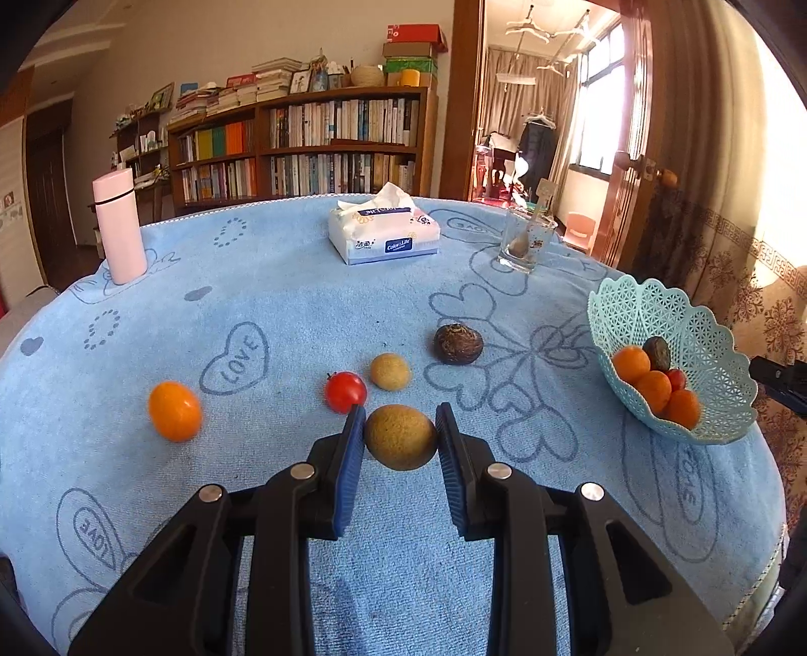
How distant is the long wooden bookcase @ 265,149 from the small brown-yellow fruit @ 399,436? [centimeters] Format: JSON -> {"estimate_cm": 162}
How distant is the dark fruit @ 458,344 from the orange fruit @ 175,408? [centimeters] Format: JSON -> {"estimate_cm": 20}
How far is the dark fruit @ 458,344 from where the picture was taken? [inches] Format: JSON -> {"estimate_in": 9}
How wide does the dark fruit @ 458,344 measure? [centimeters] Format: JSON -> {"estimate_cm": 4}
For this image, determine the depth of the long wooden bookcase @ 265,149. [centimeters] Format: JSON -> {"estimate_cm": 124}
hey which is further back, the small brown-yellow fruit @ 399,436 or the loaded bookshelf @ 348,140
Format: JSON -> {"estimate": "loaded bookshelf"}
